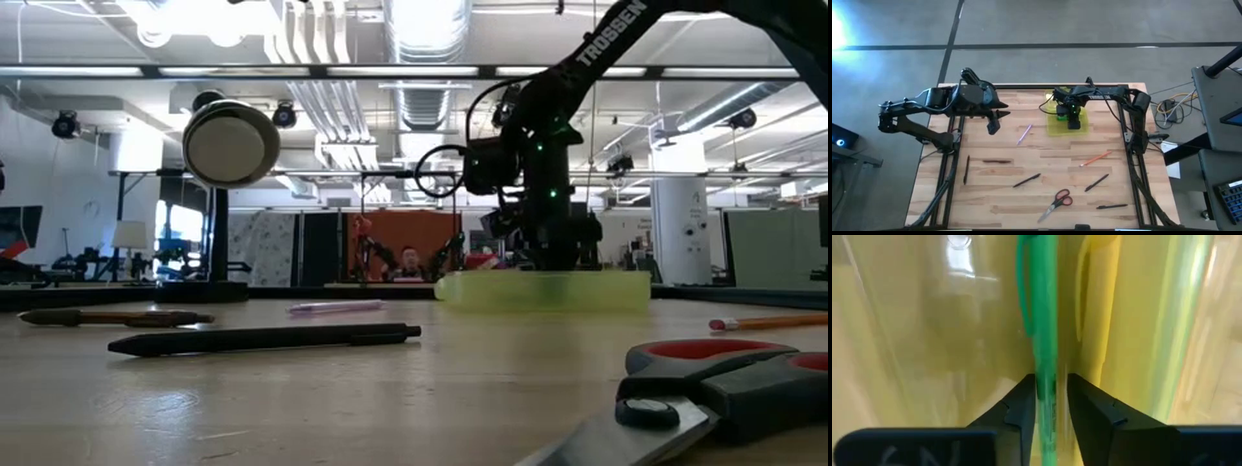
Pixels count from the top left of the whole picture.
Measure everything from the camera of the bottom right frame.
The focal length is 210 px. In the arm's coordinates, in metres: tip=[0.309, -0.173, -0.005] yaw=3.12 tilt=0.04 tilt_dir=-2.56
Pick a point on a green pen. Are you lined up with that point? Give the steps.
Green pen: pixel (1043, 331)
Where the gripper would land: (1056, 384)
Offset right in the image: about -0.008 m
Offset up in the image: about 0.032 m
Image right, in the arm's axes = (cos(yaw), sin(yaw)) = (cos(3.12), sin(3.12)) = (-1.000, 0.022)
Image up, in the arm's axes = (-sin(yaw), cos(yaw)) = (-0.022, -1.000)
Move = offset right * image right + offset up * image up = -0.008 * (-1.000, 0.022) + 0.032 * (-0.022, -1.000) = (0.007, -0.032) m
Goal = tip + move = (0.309, -0.173) + (0.007, -0.032) = (0.316, -0.205) m
Length of the move = sqrt(0.007^2 + (-0.032)^2) = 0.033 m
Lined up (within 0.02 m)? 0.033 >= 0.02, so no
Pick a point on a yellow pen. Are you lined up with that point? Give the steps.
Yellow pen: pixel (1098, 318)
Where the gripper would land: (1056, 384)
Offset right in the image: about 0.017 m
Offset up in the image: about 0.035 m
Image right, in the arm's axes = (cos(yaw), sin(yaw)) = (cos(3.12), sin(3.12)) = (-1.000, 0.022)
Image up, in the arm's axes = (-sin(yaw), cos(yaw)) = (-0.022, -1.000)
Move = offset right * image right + offset up * image up = 0.017 * (-1.000, 0.022) + 0.035 * (-0.022, -1.000) = (-0.018, -0.035) m
Goal = tip + move = (0.309, -0.173) + (-0.018, -0.035) = (0.291, -0.208) m
Length of the move = sqrt((-0.018)^2 + (-0.035)^2) = 0.039 m
Lined up (within 0.02 m)? 0.039 >= 0.02, so no
